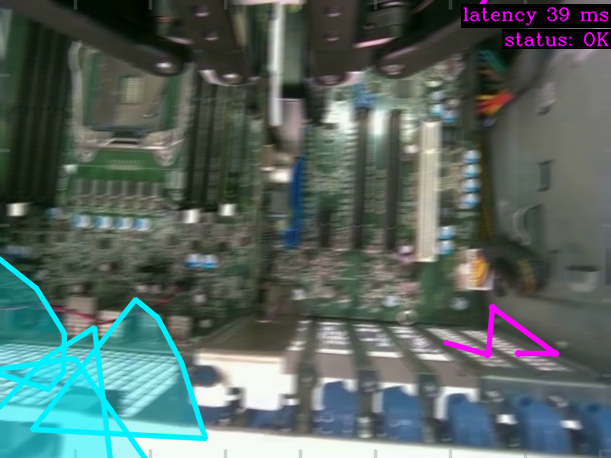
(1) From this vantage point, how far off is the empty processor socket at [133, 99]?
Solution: Around 251 mm.
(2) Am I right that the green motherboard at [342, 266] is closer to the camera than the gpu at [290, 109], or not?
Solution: No.
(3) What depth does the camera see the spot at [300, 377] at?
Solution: Around 127 mm.
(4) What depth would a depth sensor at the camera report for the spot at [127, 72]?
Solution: Around 253 mm.
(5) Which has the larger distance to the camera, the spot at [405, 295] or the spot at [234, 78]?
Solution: The spot at [405, 295].
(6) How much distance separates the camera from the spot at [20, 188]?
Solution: Around 247 mm.
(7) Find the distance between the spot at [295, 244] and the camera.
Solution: Around 232 mm.
